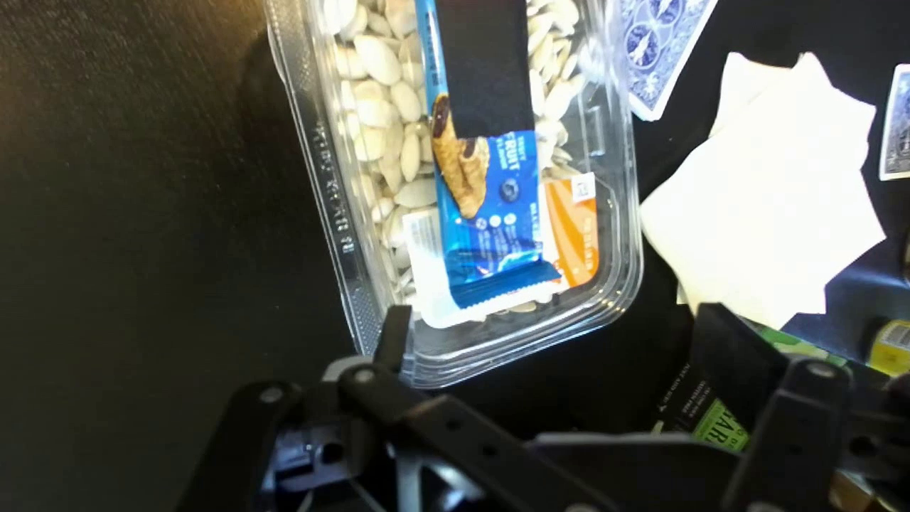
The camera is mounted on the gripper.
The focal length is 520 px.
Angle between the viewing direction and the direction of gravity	25°
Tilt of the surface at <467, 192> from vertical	83°
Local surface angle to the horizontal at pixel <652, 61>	1°
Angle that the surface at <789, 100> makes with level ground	8°
